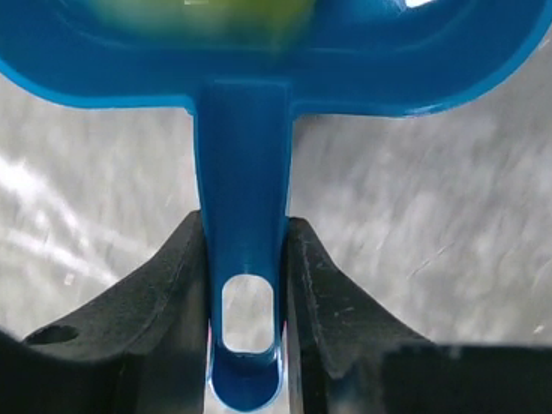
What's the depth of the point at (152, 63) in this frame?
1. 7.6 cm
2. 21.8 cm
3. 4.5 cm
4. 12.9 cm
4
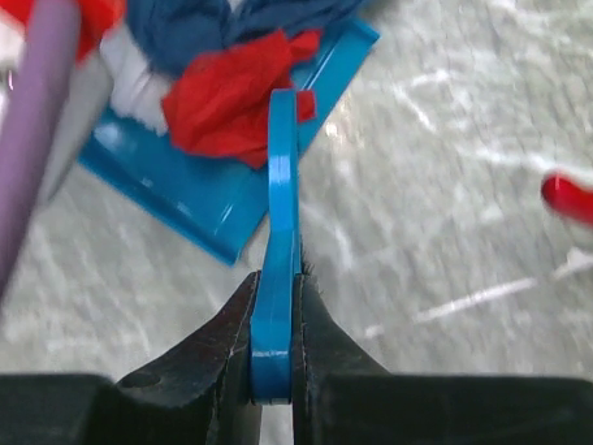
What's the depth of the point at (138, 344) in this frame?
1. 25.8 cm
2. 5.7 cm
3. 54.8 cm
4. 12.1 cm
1
